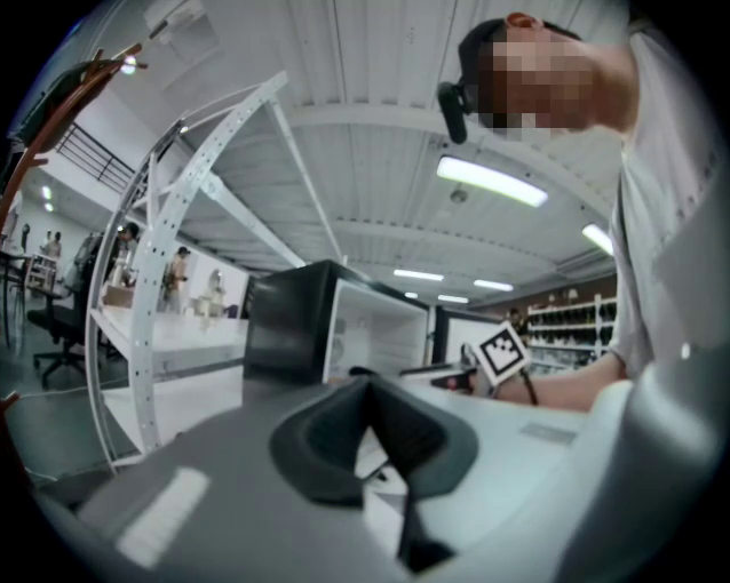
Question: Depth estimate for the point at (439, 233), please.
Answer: Its depth is about 291.6 cm.

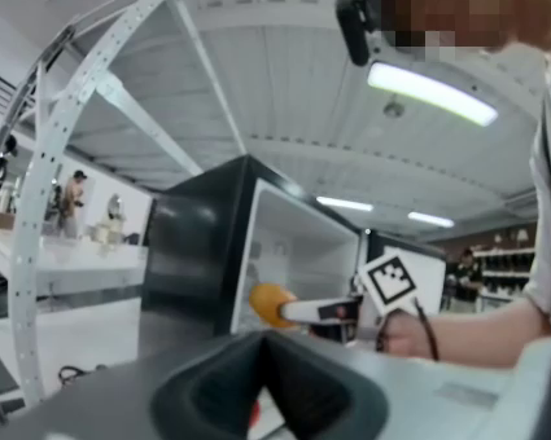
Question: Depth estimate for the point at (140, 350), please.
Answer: Its depth is about 34.0 cm.

